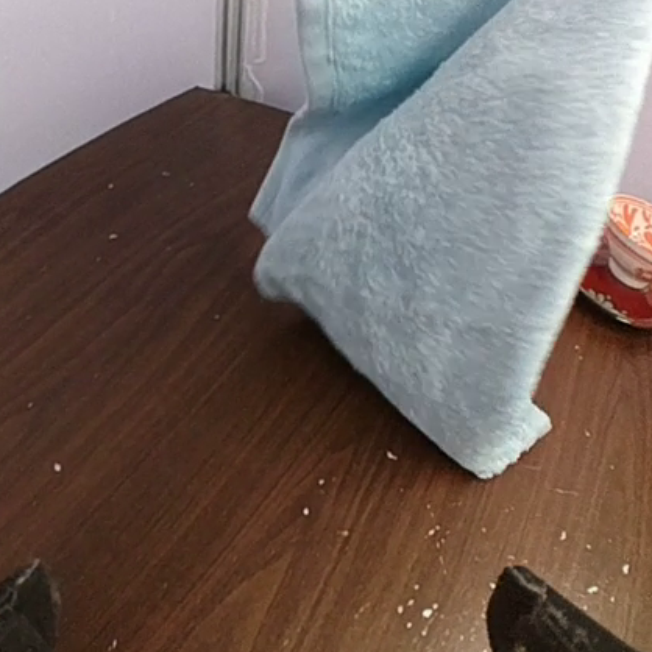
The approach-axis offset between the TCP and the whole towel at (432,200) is 7.5 inches.
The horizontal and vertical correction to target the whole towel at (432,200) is 3.1 inches to the right and 1.8 inches up.
